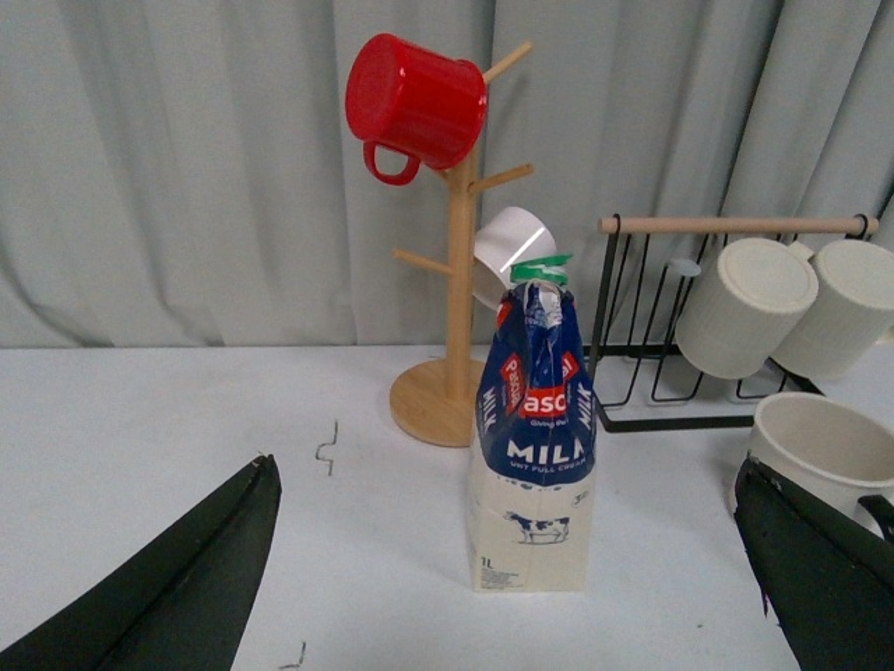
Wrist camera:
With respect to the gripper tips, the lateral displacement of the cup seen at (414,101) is 0.028 m left.
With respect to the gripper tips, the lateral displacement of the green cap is 0.045 m right.
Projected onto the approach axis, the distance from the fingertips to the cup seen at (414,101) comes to 0.290 m.
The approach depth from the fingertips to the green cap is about 0.196 m.
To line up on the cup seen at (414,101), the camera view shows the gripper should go up.
